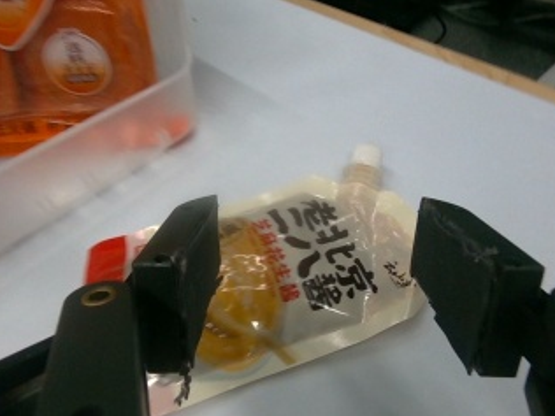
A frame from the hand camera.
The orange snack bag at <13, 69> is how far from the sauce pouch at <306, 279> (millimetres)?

approx. 206 mm

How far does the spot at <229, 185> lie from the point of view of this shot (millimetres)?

approx. 228 mm

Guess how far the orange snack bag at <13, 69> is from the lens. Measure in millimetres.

approx. 220 mm

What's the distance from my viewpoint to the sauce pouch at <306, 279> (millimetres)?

approx. 170 mm

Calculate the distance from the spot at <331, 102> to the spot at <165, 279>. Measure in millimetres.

approx. 230 mm

